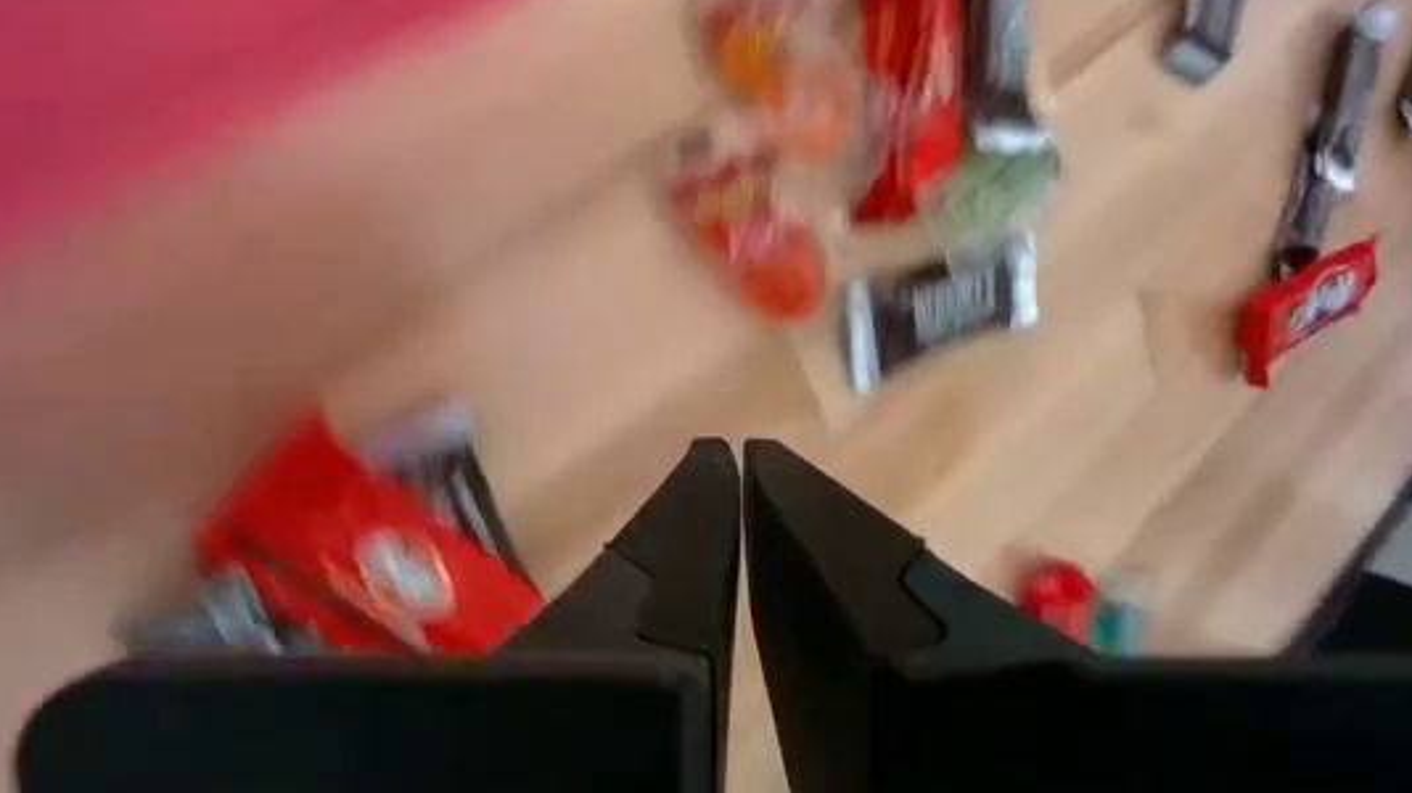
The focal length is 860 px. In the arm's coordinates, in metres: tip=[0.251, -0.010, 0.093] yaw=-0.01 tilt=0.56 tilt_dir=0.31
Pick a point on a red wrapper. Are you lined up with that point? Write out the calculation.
Red wrapper: pixel (1304, 302)
Where the gripper would land: (482, 342)
Error right in the picture ≈ 0.341 m
Error up in the picture ≈ -0.018 m (as if seen from straight overhead; perspective puts the point's pixel above the landing spot)
Picture right, in the arm's axes = (cos(yaw), sin(yaw)) = (cos(-0.01), sin(-0.01)) = (1.000, -0.010)
Picture up, in the arm's axes = (-sin(yaw), cos(yaw)) = (0.010, 1.000)
Move = error right * picture right + error up * picture up = 0.341 * (1.000, -0.010) + (-0.018) * (0.010, 1.000) = (0.341, -0.021) m
Goal = tip + move = (0.251, -0.010) + (0.341, -0.021) = (0.592, -0.031) m
Distance to move = sqrt(0.341^2 + (-0.021)^2) = 0.342 m
Lined up (within 0.02 m)? 0.342 >= 0.02, so no
